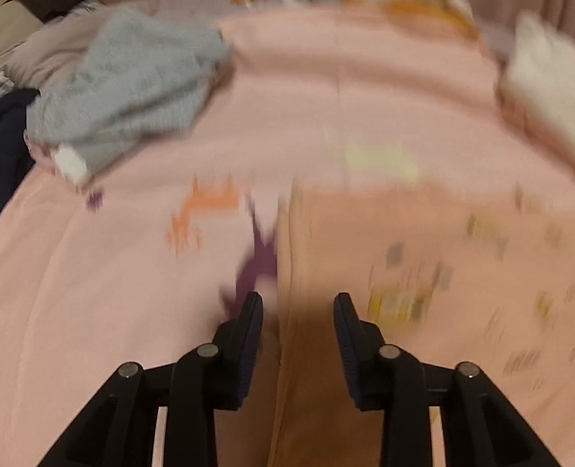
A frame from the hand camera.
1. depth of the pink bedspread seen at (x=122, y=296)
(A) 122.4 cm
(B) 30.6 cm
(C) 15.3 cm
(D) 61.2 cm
(C) 15.3 cm
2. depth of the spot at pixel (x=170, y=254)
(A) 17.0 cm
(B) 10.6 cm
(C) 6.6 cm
(A) 17.0 cm
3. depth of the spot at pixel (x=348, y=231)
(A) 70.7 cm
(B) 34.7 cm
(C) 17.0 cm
(C) 17.0 cm
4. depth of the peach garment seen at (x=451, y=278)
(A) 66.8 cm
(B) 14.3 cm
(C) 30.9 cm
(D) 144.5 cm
(B) 14.3 cm
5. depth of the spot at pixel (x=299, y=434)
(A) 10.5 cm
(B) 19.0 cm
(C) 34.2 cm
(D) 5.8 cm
(A) 10.5 cm
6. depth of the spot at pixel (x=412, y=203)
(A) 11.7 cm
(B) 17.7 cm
(B) 17.7 cm
